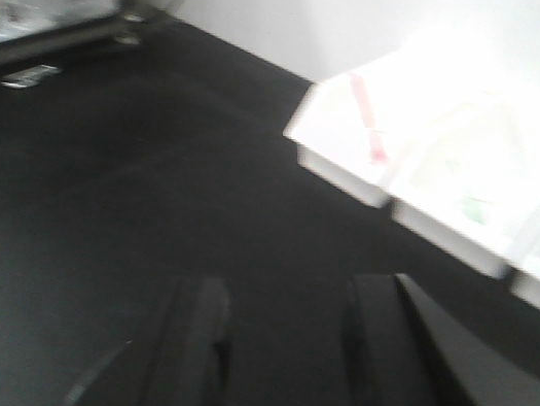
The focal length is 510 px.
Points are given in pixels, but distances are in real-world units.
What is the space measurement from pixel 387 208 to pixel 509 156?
0.188 meters

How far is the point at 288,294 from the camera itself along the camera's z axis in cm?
52.8

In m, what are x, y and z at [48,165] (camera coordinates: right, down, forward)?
(-0.300, -0.052, 0.702)

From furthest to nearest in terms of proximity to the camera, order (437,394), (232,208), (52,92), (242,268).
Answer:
(52,92) > (232,208) > (242,268) > (437,394)

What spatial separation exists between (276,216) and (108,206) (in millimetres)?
206

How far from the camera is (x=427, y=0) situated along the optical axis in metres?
0.689

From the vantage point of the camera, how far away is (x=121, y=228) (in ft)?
1.977

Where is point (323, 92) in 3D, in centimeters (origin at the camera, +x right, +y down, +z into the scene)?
(7.0, -14.5, 65.6)

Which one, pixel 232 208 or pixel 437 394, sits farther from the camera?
pixel 232 208

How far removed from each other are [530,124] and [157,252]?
1.608 ft

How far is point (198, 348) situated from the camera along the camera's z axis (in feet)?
0.297

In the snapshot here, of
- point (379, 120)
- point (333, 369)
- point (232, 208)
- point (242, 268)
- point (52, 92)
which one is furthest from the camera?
point (52, 92)

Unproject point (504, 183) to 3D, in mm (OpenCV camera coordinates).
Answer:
(307, -25, 655)

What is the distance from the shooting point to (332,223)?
0.617 m

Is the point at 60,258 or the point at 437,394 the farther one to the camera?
the point at 60,258

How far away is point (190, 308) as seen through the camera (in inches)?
4.00

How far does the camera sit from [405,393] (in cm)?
8.1

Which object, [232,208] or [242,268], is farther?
[232,208]

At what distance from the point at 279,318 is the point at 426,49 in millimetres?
457

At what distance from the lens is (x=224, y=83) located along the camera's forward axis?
92.1 cm

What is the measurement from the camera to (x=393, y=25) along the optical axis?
74.7 centimetres

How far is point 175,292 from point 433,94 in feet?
2.267

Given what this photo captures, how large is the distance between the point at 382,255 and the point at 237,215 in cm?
18.0
